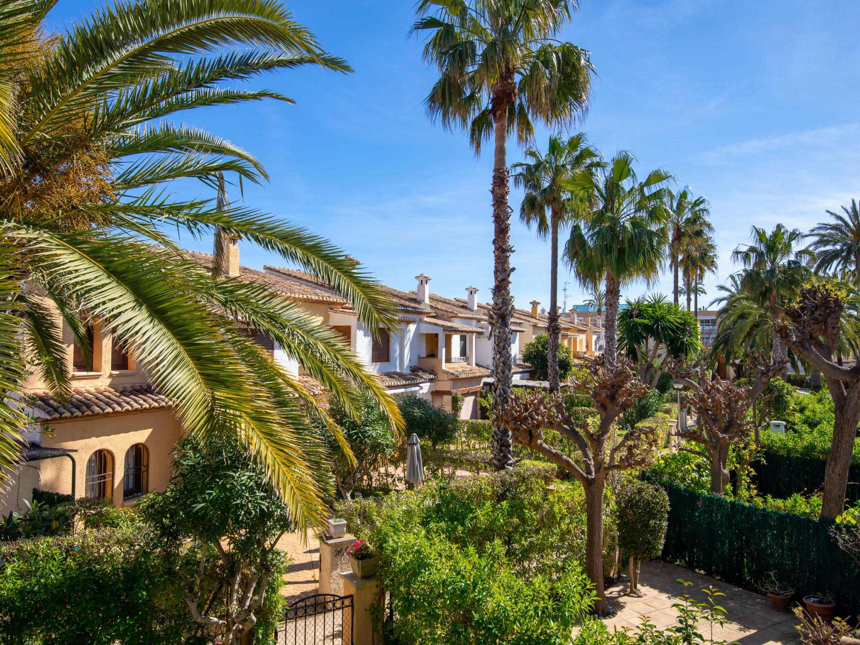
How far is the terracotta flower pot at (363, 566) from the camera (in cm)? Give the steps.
Edge pixels: (350, 567), (373, 567)
Real size ≈ 32.5 cm
Apparent size = 373 - 350 = 23 px
Focal length ≈ 530 px
Depth = focal length * real size / apparent size = 530 * 32.5 / 23 = 748.9 cm
